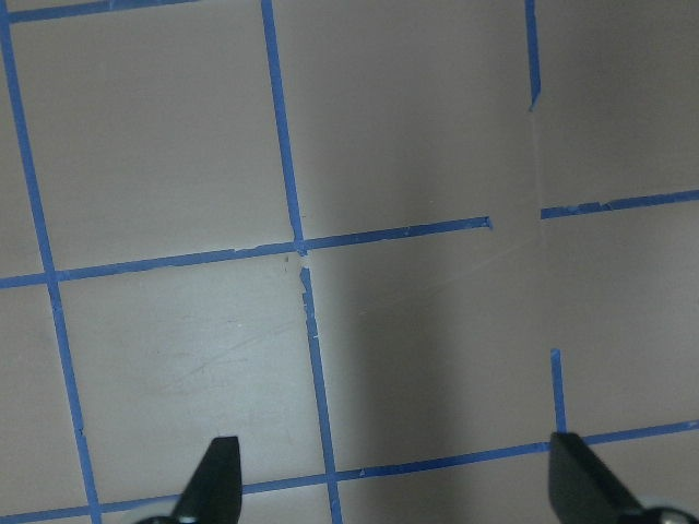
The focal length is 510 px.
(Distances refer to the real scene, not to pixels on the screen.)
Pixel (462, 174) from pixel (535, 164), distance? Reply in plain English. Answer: 7.1 centimetres or so.
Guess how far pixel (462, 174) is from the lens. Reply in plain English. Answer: About 48.5 centimetres from the camera.
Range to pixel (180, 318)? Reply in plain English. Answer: Roughly 49.0 centimetres from the viewpoint.
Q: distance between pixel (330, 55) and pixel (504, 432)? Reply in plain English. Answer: About 40.8 centimetres apart.
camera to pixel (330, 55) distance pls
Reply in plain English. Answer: 46.8 centimetres from the camera.
